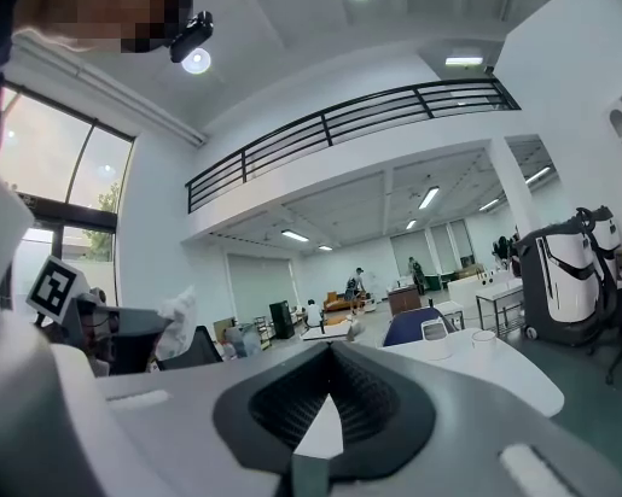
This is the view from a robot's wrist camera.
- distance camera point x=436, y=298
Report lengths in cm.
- Roughly 421.3 centimetres
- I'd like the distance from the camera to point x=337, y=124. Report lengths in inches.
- Roughly 91.9 inches
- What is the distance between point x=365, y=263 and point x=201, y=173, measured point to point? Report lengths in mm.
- Roughly 5151 millimetres
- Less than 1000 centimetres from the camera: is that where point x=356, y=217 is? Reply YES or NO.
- YES
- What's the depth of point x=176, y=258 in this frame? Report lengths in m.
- Roughly 3.009 metres
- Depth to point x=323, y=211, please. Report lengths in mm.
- Roughly 3658 millimetres
